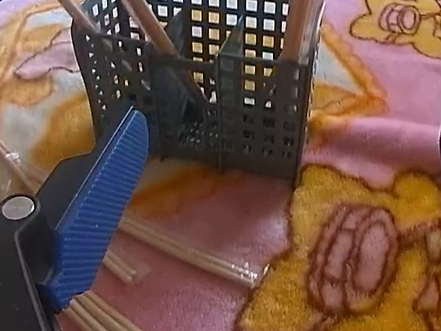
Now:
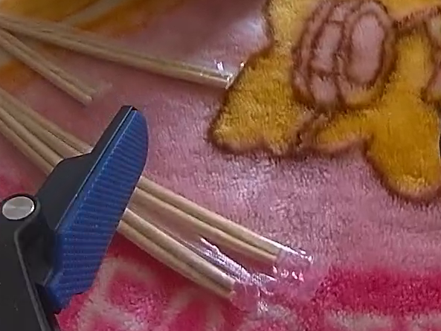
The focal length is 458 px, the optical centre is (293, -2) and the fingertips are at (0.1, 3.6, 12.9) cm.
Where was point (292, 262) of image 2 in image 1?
out of view
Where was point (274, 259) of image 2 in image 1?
out of view
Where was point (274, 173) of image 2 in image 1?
out of view
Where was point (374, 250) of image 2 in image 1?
out of view
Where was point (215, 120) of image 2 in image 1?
[240, 313]
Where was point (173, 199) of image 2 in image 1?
out of view
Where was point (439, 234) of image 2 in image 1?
out of view
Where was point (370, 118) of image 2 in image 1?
[368, 323]
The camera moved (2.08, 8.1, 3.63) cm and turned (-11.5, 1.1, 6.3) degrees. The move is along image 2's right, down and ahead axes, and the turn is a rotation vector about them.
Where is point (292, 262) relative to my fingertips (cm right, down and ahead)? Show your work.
Same point in image 1: out of view, so can't triangulate
Depth by eye ≈ 15.6 cm
Right of the camera ≈ -0.1 cm
Down from the camera ≈ 10.2 cm
From the fingertips = (right, down, depth) − fingertips = (-0.1, 10.2, 15.6) − (0.1, 3.6, 12.9) = (-0.2, 6.6, 2.7) cm
Between the fingers? no
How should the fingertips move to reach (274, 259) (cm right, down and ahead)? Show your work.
Same point in image 1: out of view, so can't triangulate
Depth by eye ≈ 15.5 cm
Right of the camera ≈ -0.8 cm
Down from the camera ≈ 10.0 cm
From the fingertips = (right, down, depth) − fingertips = (-0.8, 10.0, 15.5) − (0.1, 3.6, 12.9) = (-0.9, 6.4, 2.6) cm
Between the fingers? no
